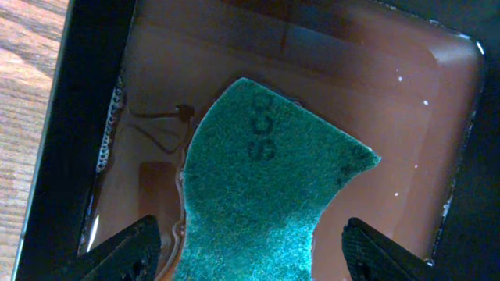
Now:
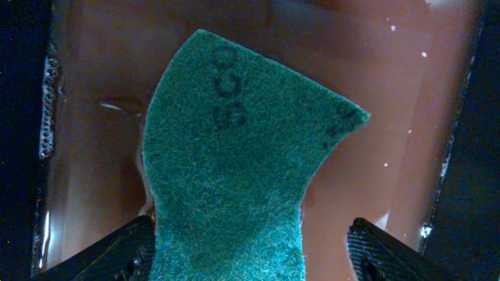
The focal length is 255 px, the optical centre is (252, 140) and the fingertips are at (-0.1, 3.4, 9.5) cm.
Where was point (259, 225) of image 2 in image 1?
[276, 246]
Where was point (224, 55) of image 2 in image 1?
[262, 100]
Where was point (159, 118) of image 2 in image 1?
[202, 146]
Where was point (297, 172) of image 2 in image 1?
[313, 202]
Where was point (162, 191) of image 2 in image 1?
[196, 208]
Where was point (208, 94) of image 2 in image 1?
[245, 130]
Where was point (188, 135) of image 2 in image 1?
[225, 163]
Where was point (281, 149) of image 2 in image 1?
[302, 181]
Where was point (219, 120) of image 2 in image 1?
[252, 153]
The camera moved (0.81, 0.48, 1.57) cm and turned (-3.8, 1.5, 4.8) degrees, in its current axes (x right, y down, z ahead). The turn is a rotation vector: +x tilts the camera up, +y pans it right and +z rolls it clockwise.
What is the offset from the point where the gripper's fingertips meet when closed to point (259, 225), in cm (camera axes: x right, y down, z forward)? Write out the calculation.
Same point in image 1: (276, 246)
Lens distortion: small
Corrected for the turn = (276, 246) rotated by (3.8, -1.5, -4.8) degrees = (277, 224)
Shift in x = 277 - 259 = 18 px
Pixels from centre = 277 - 252 = 25 px
Depth = (focal length × move right - pixels from centre × move ahead) / shift = (255 × 0.81 - 25 × 1.57) / 18 = (206.55 - 39.25) / 18 = 167.3 / 18 = 9.3 cm
Right of the camera = (x - centre x) × depth / focal length = (259 - 252) × 9.3 / 255 = 0.3 cm
Down from the camera = (y - centre y) × depth / focal length = (225 - 140) × 9.3 / 255 = 3.1 cm
From the fingertips = (right, down, depth) - fingertips = (0.3, 3.1, 9.3) - (-0.1, 3.4, 9.5) = (0.4, -0.3, -0.2) cm
Would closing now pinch that exact spot? yes
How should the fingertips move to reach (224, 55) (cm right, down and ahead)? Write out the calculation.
Same point in image 1: (262, 100)
Lens distortion: small
Corrected for the turn = (262, 100) rotated by (3.8, -1.5, -4.8) degrees = (251, 82)
Shift in x = 251 - 224 = 27 px
Pixels from centre = 251 - 252 = -1 px
Depth = (focal length × move right - pixels from centre × move ahead) / shift = (255 × 0.81 - (-1) × 1.57) / 27 = (206.55 - (-1.57)) / 27 = 208.12 / 27 = 7.7 cm
Right of the camera = (x - centre x) × depth / focal length = (224 - 252) × 7.7 / 255 = -0.8 cm
Down from the camera = (y - centre y) × depth / focal length = (55 - 140) × 7.7 / 255 = -2.6 cm
From the fingertips = (right, down, depth) - fingertips = (-0.8, -2.6, 7.7) - (-0.1, 3.4, 9.5) = (-0.7, -6.0, -1.8) cm
Would closing now pinch that exact spot? no
